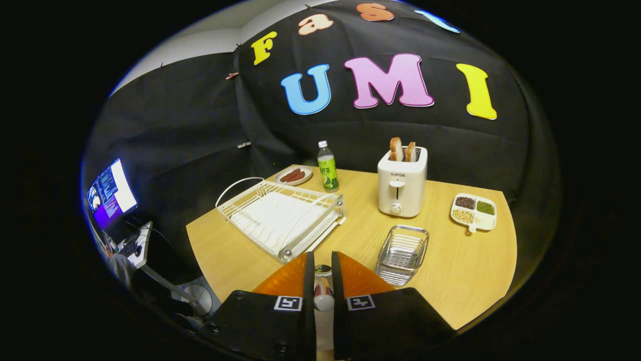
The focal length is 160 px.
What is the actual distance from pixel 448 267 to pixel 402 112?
0.64 metres

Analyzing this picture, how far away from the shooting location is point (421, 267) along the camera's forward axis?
25.6 centimetres

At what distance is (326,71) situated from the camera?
1.955 feet

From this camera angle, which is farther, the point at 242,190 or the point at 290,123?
the point at 242,190

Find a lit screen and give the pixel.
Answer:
(111, 193)

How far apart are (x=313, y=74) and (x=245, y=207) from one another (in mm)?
793

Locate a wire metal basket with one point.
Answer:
[401,253]

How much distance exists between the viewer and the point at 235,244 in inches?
16.88

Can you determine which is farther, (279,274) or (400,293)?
(279,274)

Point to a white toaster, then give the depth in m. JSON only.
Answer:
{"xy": [401, 188], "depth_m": 0.373}

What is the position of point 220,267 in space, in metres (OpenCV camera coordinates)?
(-0.298, 0.261, 0.337)

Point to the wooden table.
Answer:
(465, 271)

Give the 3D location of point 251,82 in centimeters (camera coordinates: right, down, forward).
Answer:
(-52.2, -84.4, 83.4)

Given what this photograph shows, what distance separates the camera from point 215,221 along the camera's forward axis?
0.59 meters

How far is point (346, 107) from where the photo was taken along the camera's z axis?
0.67m

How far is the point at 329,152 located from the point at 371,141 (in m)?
0.26

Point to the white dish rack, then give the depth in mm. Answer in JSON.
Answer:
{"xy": [280, 217], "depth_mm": 524}

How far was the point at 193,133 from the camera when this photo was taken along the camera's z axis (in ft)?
2.44

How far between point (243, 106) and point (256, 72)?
1.017 feet

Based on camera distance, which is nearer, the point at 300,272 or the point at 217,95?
the point at 300,272

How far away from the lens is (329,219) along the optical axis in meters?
0.46

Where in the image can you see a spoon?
(323, 288)

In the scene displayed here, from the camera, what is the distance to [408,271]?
0.19 m
